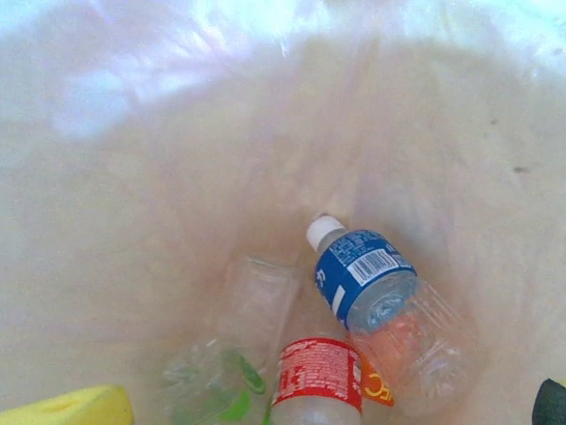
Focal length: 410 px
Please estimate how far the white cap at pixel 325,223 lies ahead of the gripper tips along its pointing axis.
approximately 23 centimetres
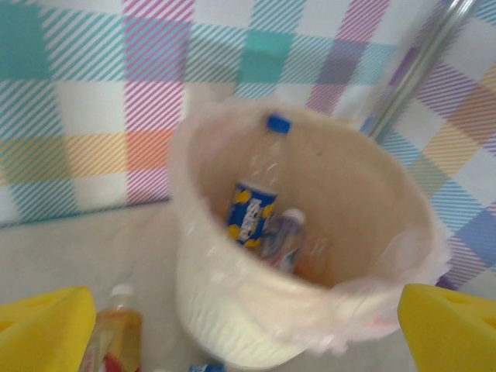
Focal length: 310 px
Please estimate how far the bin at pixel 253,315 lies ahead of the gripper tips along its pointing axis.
approximately 11 centimetres
